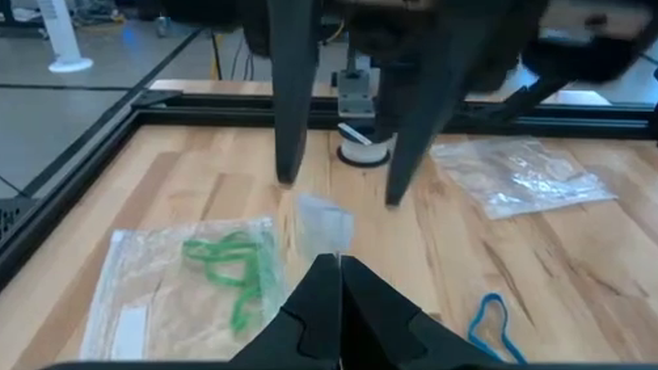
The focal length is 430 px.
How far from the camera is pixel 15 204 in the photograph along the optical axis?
2.187ft

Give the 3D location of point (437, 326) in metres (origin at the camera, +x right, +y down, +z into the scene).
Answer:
(0.017, 0.022, 0.067)

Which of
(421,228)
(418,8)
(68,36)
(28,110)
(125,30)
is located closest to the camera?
(418,8)

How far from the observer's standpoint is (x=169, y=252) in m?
0.380

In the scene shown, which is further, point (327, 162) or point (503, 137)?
point (503, 137)

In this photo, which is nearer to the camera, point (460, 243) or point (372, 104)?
point (460, 243)

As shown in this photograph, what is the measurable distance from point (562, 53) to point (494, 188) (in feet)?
1.103

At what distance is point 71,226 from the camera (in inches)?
15.93

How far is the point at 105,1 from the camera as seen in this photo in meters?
3.676

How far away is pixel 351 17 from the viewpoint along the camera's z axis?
0.557ft

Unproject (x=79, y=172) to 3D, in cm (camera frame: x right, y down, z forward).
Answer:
(-28.1, -1.4, 45.8)

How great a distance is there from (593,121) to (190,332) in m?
0.596

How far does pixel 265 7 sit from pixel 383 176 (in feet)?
1.203

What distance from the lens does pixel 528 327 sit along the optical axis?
331 millimetres

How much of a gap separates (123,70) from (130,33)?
39.85 inches

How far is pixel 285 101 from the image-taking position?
128 millimetres

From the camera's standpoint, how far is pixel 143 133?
22.80 inches

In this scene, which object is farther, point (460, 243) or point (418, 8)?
point (460, 243)

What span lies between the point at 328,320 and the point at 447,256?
0.347 meters

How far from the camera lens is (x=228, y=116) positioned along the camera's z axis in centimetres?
59.8

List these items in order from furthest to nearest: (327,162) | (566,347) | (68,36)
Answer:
(68,36) > (327,162) > (566,347)

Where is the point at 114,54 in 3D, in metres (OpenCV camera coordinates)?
(-1.669, -1.016, 3.230)

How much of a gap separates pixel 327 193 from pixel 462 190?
0.498 feet
